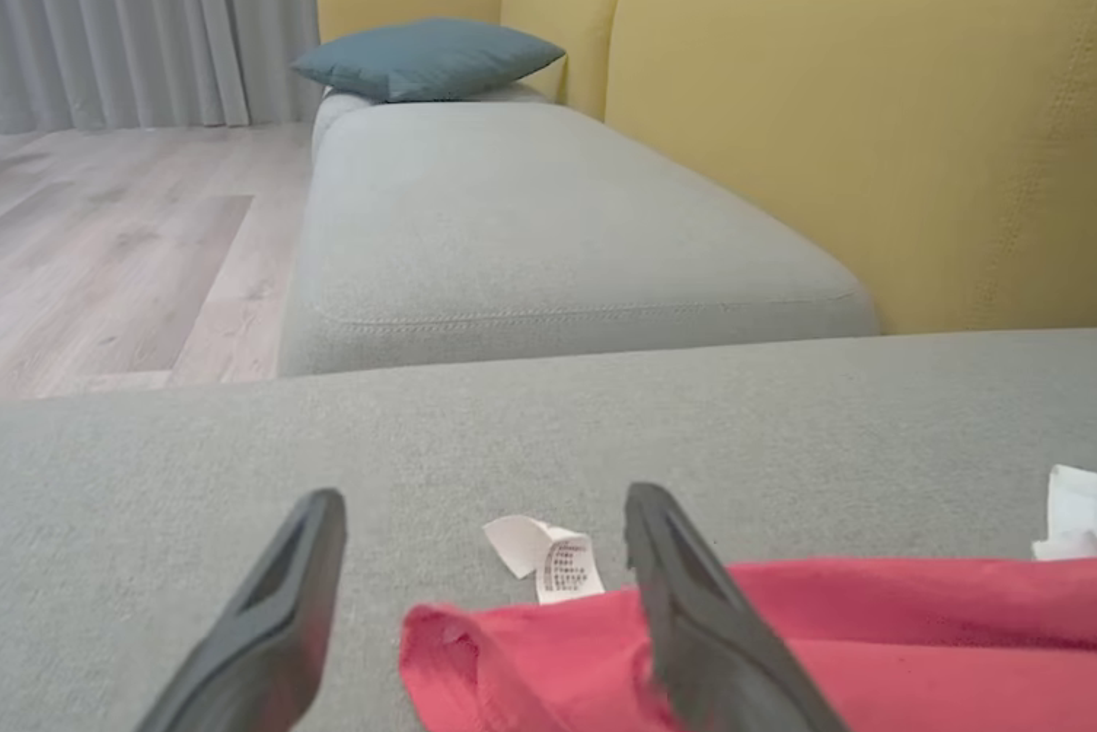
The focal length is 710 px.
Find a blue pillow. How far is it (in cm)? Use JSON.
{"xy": [431, 60], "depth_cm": 155.9}
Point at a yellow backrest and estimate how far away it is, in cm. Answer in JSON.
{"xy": [1001, 78], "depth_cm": 57.1}
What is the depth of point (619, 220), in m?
0.727
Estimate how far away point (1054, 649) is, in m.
0.208
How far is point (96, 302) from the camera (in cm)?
151.6
